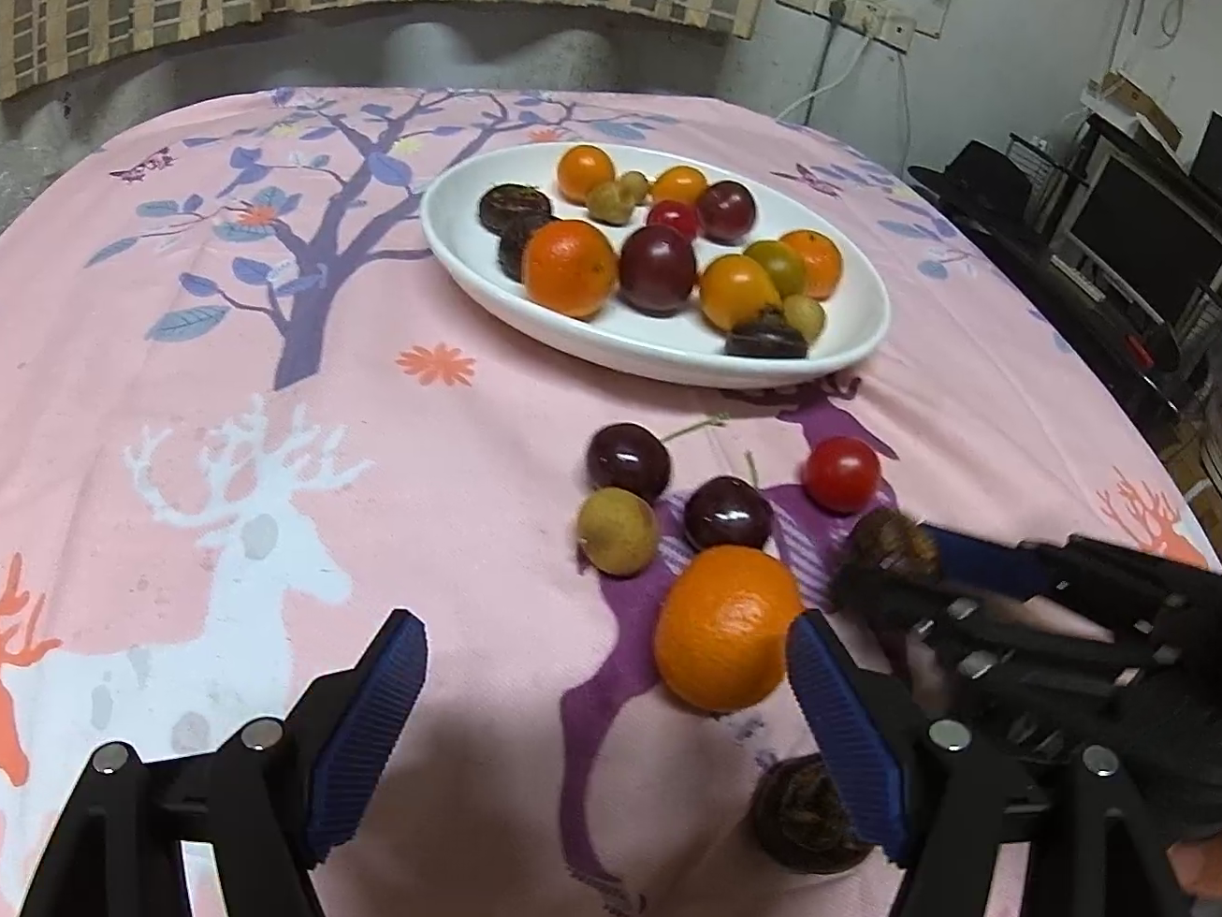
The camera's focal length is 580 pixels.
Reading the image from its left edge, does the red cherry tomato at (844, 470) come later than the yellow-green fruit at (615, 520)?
Yes.
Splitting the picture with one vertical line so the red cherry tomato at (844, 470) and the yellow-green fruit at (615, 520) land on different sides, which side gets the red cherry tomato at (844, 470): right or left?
Right.
